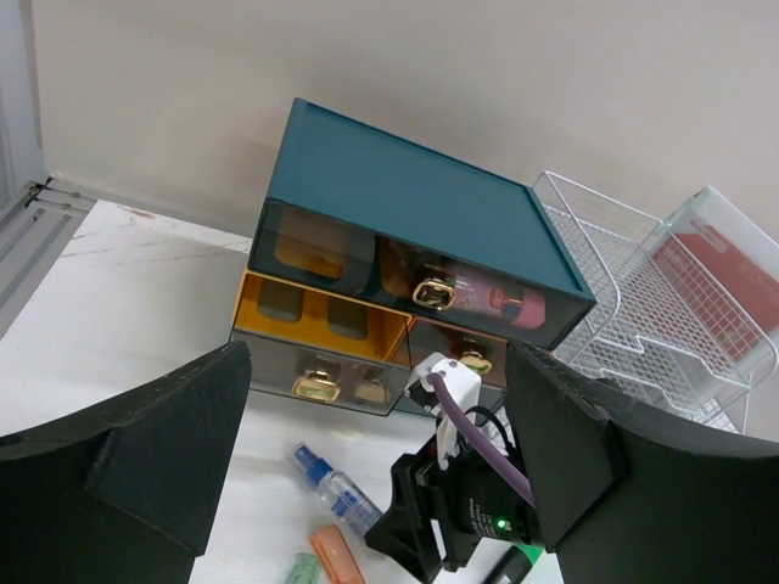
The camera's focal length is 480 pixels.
Would the gripper still be short of the bottle at <342, 495> after advancing 0.04 m in the direction it points? Answer yes or no.

yes

Relative to the hand, does the bottle at <342, 495> fall on the left or right? Tell me briefly.

It's left for the bottle at <342, 495>.

